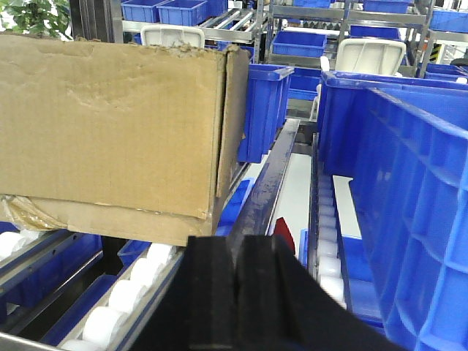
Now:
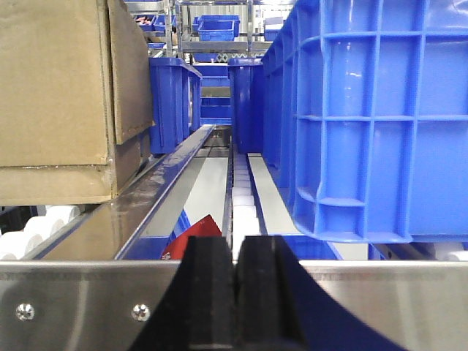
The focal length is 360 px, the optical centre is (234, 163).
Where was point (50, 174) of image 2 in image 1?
[156, 217]
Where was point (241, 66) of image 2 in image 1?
[342, 89]
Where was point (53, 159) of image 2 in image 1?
[160, 206]
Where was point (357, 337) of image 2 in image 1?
on the gripper
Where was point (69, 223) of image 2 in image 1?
[167, 265]
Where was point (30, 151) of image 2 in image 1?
[141, 197]
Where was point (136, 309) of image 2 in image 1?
out of view
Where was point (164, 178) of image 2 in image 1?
[253, 222]
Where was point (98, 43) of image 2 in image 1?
[213, 109]
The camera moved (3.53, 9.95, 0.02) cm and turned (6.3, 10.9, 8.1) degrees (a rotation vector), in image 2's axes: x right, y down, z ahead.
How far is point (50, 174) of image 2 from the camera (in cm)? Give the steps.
Match in image 1: (156, 217)
Lens distortion: small
With the camera's turn undone = (156, 217) rotated by (-6.3, -10.9, -8.1) degrees = (90, 280)
Parallax in y = 280 − 174 = 106 px
Pixels from centre = 280 − 163 = 117 px
Depth = (focal length × move down − pixels from centre × move ahead) ÷ parallax = (360 × 9.95 − 117 × 0.02) ÷ 106 = (3582 − 2.34) ÷ 106 = 3579.66 ÷ 106 = 33.8 cm
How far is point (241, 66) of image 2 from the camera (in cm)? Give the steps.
Match in image 1: (342, 89)
Lens distortion: small
With the camera's turn undone = (342, 89) rotated by (-6.3, -10.9, -8.1) degrees = (261, 122)
Parallax in y = 122 − 66 = 56 px
Pixels from centre = 122 − 163 = -41 px
Depth = (focal length × move down − pixels from centre × move ahead) ÷ parallax = (360 × 9.95 − (-41) × 0.02) ÷ 56 = (3582 − (-0.82)) ÷ 56 = 3582.82 ÷ 56 = 64.0 cm
